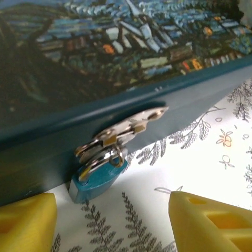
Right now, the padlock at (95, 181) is 1.4 centimetres from the gripper tips.
